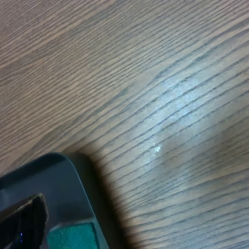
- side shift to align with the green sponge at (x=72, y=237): Left 8.9 centimetres.
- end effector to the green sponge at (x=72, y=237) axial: 9.9 centimetres.
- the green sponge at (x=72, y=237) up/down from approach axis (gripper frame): Down 14.4 centimetres.
